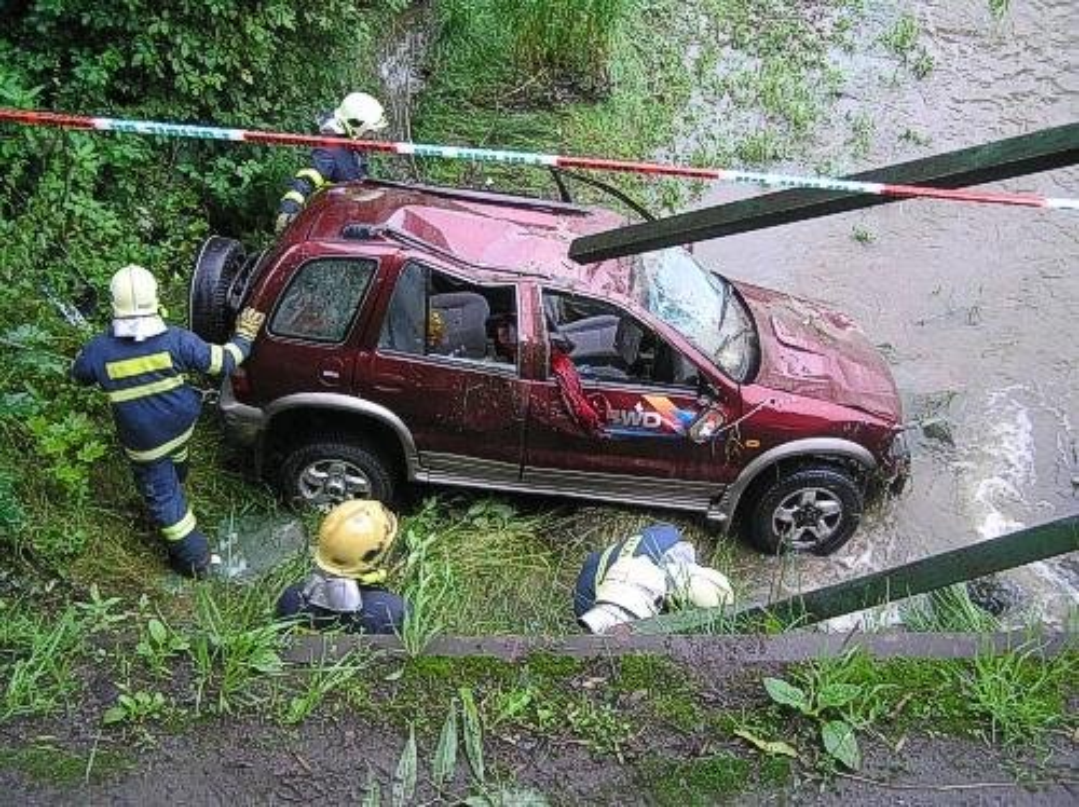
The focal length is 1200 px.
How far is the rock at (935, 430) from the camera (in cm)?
744.9
